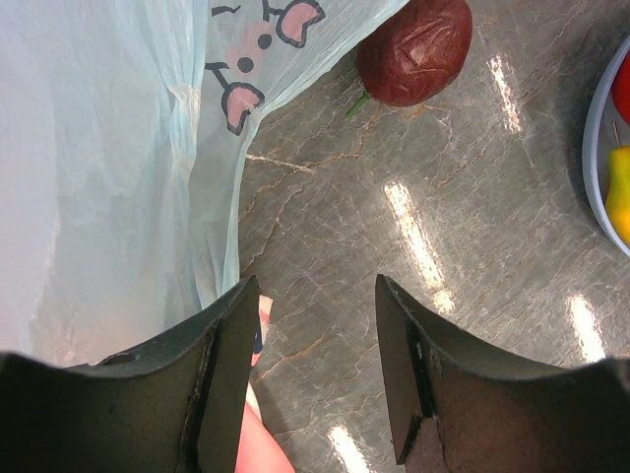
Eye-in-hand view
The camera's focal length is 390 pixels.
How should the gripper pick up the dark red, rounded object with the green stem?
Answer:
Grip it gently around its sides so it isn't squashed or dropped.
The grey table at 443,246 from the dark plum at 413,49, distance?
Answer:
Estimated: 5.4 inches.
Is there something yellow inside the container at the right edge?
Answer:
Yes, there is.
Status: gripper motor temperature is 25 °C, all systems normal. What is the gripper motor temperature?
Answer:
25 °C
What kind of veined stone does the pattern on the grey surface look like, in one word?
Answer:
Marble
